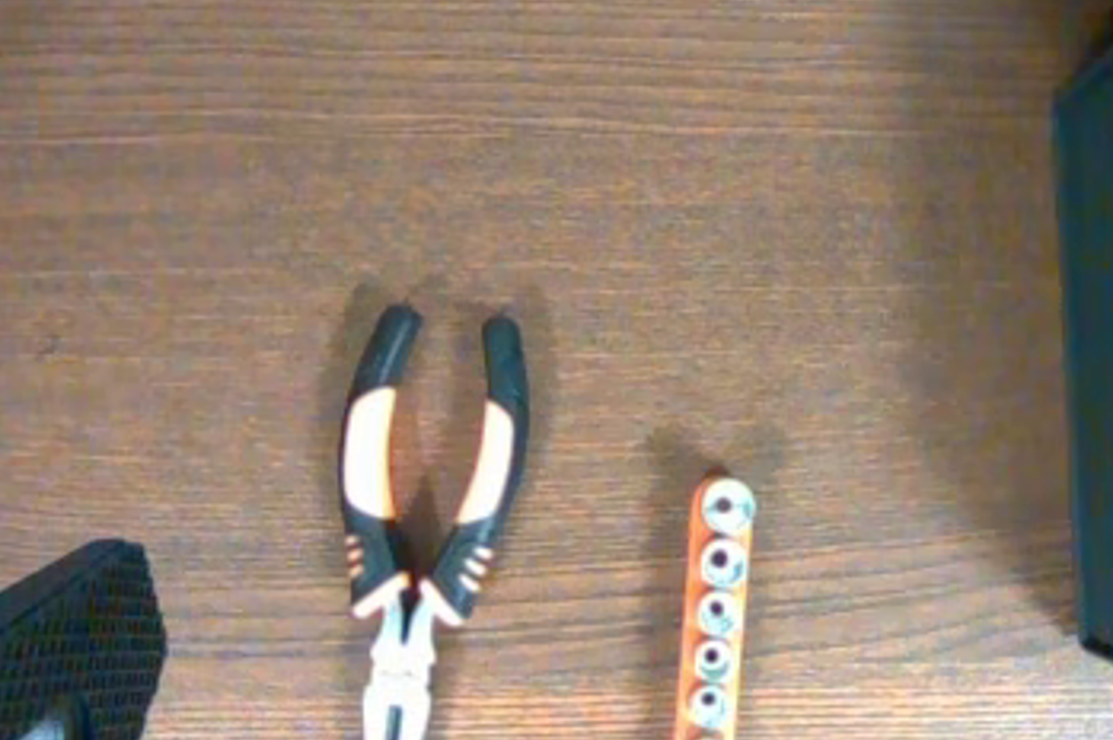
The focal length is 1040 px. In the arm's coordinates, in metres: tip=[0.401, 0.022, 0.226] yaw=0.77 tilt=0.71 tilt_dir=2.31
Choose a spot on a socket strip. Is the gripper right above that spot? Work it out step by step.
Socket strip: at (725, 505)
Where the gripper would land: (628, 519)
Gap right in the image ≈ 0.030 m
Gap up in the image ≈ 0.005 m
Image right, in the arm's axes = (cos(yaw), sin(yaw)) = (cos(0.77), sin(0.77)) = (0.718, 0.696)
Image up, in the arm's axes = (-sin(yaw), cos(yaw)) = (-0.696, 0.718)
Move = gap right × image right + gap up × image up = 0.030 × (0.718, 0.696) + 0.005 × (-0.696, 0.718) = (0.018, 0.024) m
Target = tip + move = (0.401, 0.022) + (0.018, 0.024) = (0.419, 0.046) m
Length of the move = √(0.018² + 0.024²) = 0.030 m
Lined up (within 0.02 m)? 0.030 ≥ 0.02, so no
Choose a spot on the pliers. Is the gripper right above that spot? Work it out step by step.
Pliers: at (428, 601)
Where the gripper would land: (628, 519)
Gap right in the image ≈ -0.058 m
Gap up in the image ≈ -0.024 m
Image right, in the arm's axes = (cos(yaw), sin(yaw)) = (cos(0.77), sin(0.77)) = (0.718, 0.696)
Image up, in the arm's axes = (-sin(yaw), cos(yaw)) = (-0.696, 0.718)
Move = gap right × image right + gap up × image up = -0.058 × (0.718, 0.696) + (-0.024) × (-0.696, 0.718) = (-0.025, -0.058) m
Target = tip + move = (0.401, 0.022) + (-0.025, -0.058) = (0.376, -0.036) m
Length of the move = √((-0.025)² + (-0.058)²) = 0.063 m
Lined up (within 0.02 m)? 0.063 ≥ 0.02, so no
